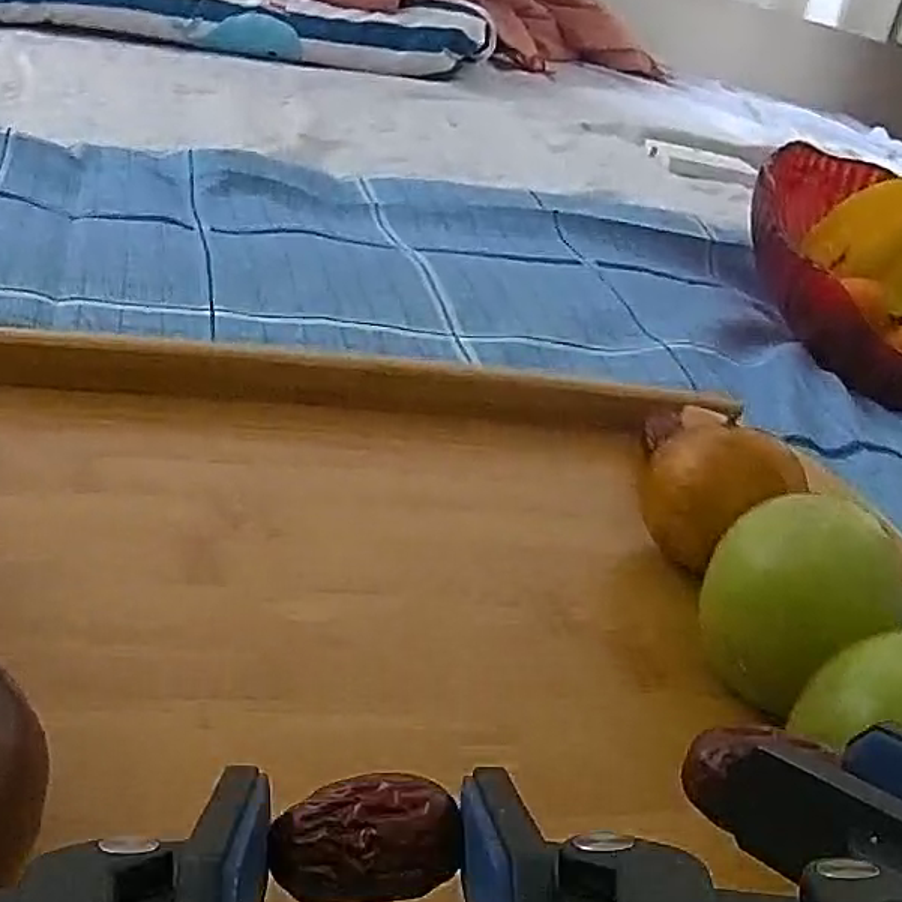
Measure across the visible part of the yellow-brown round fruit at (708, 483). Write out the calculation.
Actual size ≈ 4.8 cm
Edge pixels: (647, 531), (770, 435)
Size in pixels = √((770 − 647)² + (531 − 435)²) = 156 px
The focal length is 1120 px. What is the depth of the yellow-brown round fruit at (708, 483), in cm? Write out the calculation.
Distance = focal length × actual size ÷ size in pixels = 1120 × 4.8 ÷ 156 = 34.5 cm
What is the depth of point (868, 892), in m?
0.088
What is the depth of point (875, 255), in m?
0.570
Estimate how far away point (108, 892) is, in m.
0.091
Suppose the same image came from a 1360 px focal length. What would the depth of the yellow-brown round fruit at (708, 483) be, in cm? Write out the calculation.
Distance = focal length × actual size ÷ size in pixels = 1360 × 4.8 ÷ 156 = 41.8 cm
